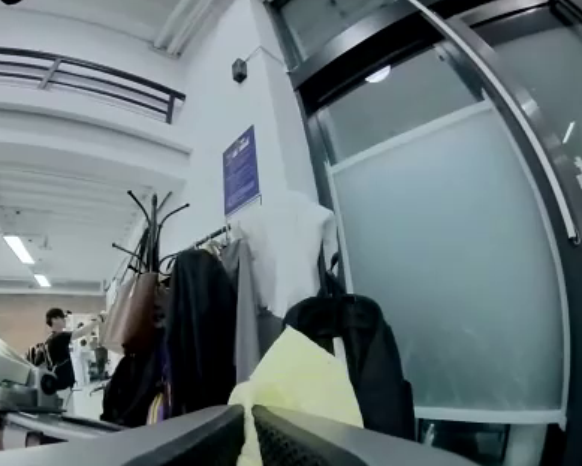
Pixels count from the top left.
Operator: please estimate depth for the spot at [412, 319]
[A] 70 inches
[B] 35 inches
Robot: B
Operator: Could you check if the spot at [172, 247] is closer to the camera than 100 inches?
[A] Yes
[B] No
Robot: A
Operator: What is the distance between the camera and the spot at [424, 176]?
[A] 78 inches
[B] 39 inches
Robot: B
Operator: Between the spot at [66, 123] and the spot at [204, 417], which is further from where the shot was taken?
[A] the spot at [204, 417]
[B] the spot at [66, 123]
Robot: B
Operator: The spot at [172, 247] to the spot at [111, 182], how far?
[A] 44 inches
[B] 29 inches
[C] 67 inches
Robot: A
